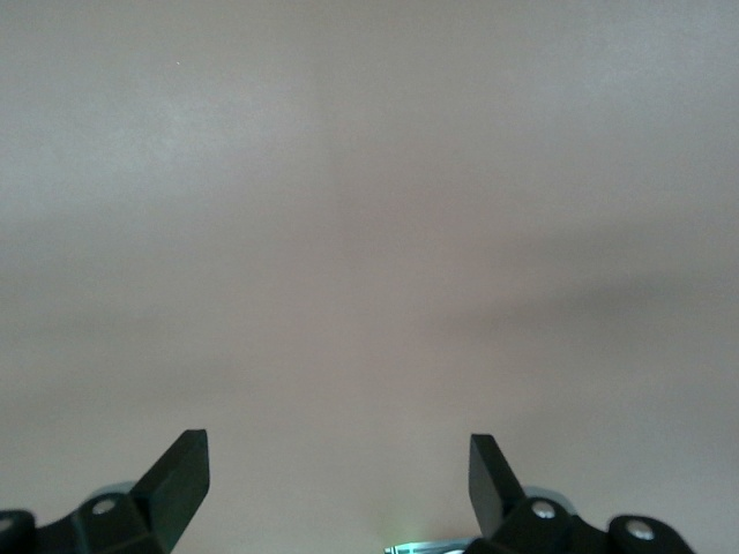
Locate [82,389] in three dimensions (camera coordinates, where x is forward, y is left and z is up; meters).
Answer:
(0.591, 0.387, -0.148)

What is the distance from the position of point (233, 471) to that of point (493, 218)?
0.485 meters

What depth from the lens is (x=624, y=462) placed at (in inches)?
23.54

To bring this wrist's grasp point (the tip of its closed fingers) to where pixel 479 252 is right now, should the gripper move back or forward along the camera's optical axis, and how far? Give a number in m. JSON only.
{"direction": "forward", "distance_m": 0.372}

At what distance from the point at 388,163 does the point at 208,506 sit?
53.6 cm

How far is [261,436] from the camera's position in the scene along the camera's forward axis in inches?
23.74

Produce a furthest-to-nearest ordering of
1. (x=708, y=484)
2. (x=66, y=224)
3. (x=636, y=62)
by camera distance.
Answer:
(x=708, y=484) > (x=66, y=224) > (x=636, y=62)

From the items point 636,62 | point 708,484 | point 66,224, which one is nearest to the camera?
point 636,62

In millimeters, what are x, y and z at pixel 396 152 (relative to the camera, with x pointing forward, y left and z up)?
(510, -28, 144)

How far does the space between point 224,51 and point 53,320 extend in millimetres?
399

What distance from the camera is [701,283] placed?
53.6 cm

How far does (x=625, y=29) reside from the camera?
471mm

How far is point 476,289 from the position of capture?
54.6cm

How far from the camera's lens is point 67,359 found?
58.1cm

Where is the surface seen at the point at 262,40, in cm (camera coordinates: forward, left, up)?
(48.2, 11.9, 25.9)

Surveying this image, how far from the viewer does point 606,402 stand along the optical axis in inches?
22.73

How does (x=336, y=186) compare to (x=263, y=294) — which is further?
(x=263, y=294)

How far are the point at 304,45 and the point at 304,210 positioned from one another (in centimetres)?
17.9

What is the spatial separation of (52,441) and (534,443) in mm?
659

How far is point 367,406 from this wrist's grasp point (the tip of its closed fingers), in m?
0.438

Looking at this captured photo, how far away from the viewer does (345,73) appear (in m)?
0.489

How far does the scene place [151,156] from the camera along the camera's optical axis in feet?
1.691

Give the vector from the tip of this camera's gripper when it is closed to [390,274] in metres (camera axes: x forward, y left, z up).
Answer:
(0.381, -0.033, 0.065)

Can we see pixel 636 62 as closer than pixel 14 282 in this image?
Yes

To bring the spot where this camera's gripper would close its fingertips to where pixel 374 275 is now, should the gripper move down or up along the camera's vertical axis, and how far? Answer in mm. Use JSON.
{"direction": "up", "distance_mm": 64}

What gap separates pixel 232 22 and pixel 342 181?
0.205m

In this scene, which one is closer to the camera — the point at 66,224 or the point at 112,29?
the point at 112,29
